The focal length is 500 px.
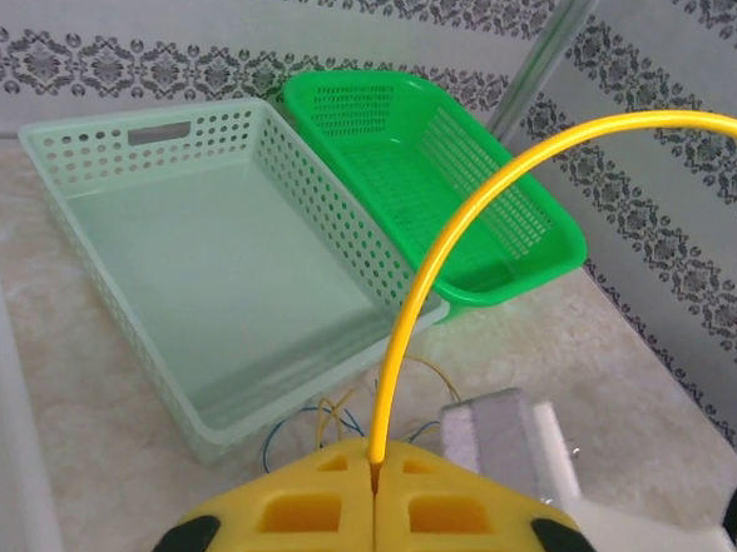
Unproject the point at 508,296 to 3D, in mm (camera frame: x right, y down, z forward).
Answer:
(136, 20, 480)

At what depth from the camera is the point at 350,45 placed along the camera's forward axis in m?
0.652

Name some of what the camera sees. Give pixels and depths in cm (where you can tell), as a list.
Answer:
- yellow cable (479, 195)
- pale green basket (167, 233): 50.5 cm

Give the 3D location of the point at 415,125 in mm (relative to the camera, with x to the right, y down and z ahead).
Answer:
(70, -224, 739)

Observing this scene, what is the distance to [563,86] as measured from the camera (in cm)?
80.3

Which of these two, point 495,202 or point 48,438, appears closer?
point 48,438

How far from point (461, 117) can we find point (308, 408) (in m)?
0.461

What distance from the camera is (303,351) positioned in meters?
0.472

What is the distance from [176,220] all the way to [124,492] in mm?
274

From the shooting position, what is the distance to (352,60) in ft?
2.204

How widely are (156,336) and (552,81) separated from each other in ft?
2.390

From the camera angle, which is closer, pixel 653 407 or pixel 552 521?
pixel 552 521

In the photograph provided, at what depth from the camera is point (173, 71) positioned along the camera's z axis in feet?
1.879

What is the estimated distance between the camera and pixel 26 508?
239mm

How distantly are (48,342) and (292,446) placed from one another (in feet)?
0.712

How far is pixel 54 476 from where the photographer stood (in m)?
0.341

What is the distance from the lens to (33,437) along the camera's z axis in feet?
0.856

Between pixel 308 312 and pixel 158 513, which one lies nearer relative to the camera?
pixel 158 513
